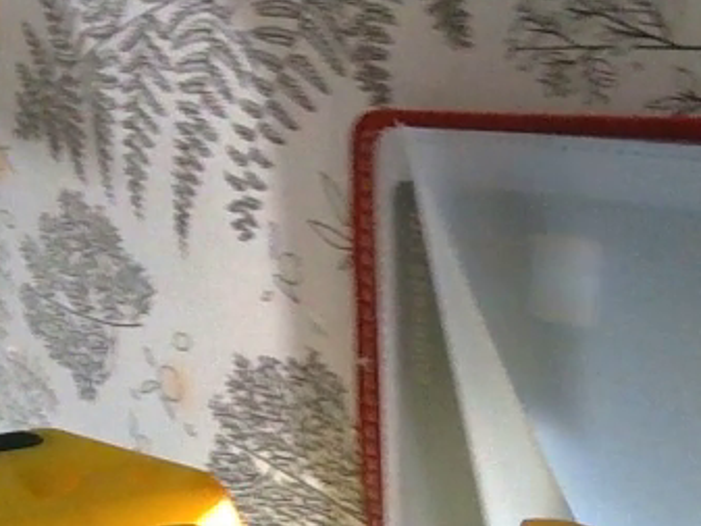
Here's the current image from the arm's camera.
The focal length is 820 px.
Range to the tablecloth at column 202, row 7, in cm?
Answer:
about 15.7 centimetres
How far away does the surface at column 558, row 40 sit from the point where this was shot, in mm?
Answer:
about 106 millimetres
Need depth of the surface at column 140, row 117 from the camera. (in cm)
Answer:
about 18.0 centimetres
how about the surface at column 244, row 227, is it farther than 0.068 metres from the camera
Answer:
yes
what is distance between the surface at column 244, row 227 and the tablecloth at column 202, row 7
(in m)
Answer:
about 0.044 metres
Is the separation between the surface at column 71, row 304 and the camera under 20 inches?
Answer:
yes
